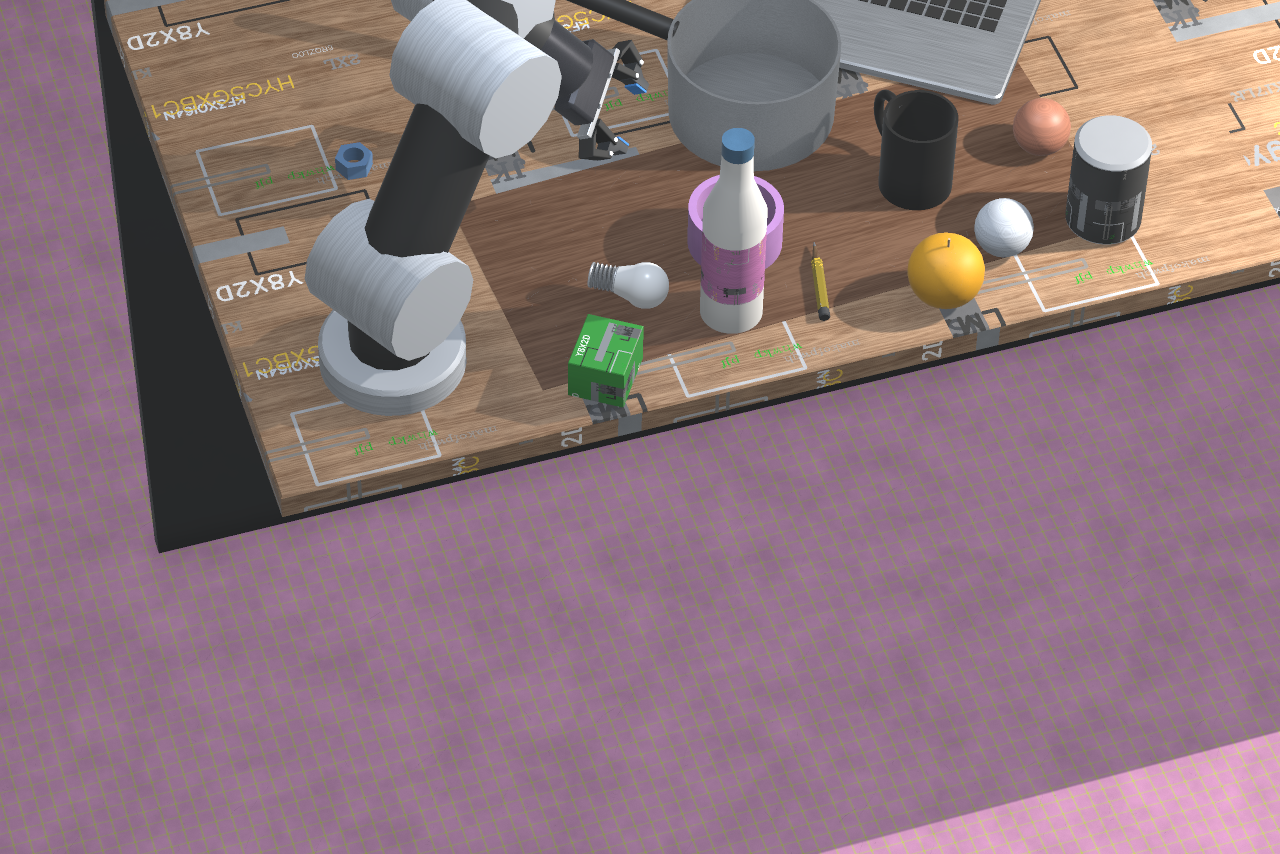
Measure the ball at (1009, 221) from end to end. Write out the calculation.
Actual span ≈ 5.5 cm
Edges: (983, 248), (1024, 207)
Apparent span = √((1024 - 983)² + (248 - 207)²) = 58 px
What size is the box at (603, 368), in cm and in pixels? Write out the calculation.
Actual span ≈ 7.8 cm
Edges: (596, 401), (614, 320)
Apparent span = √((614 - 596)² + (401 - 320)²) = 83 px
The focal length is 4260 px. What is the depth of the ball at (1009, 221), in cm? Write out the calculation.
Depth = focal length · actual span / apparent span = 4260 · 5.5 / 58 = 404.0 cm
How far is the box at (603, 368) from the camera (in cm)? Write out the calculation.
Depth = focal length · actual span / apparent span = 4260 · 7.8 / 83 = 400.3 cm
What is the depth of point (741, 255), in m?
3.96
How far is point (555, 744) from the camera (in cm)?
483.2
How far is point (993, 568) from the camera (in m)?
5.01
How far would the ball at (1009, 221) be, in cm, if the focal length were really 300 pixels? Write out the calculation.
Depth = focal length · actual span / apparent span = 300 · 5.5 / 58 = 28.4 cm
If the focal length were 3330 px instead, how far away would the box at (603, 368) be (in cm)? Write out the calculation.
Depth = focal length · actual span / apparent span = 3330 · 7.8 / 83 = 312.9 cm
